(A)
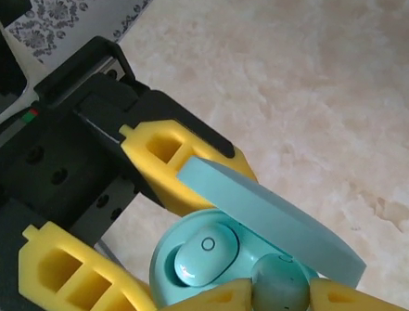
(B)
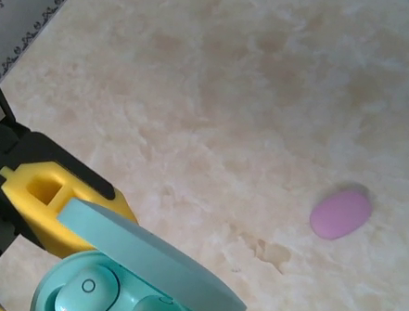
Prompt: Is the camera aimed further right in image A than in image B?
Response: no

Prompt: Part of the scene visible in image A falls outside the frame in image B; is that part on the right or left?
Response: left

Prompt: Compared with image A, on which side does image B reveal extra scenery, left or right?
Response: right

